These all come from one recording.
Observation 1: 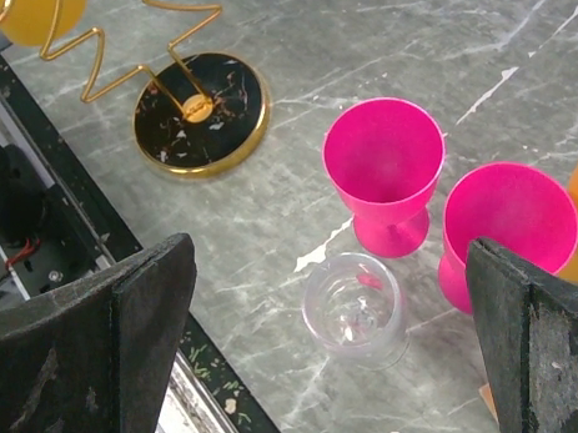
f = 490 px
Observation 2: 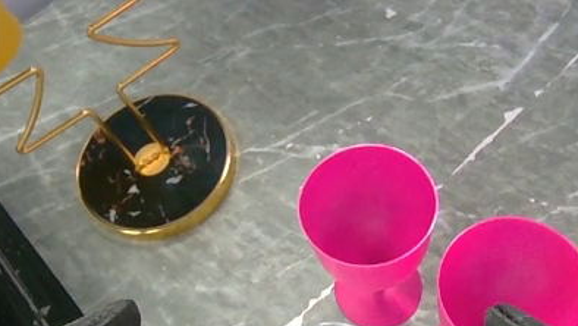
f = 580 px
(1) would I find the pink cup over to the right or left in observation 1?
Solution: Right
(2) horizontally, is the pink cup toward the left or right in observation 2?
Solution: Right
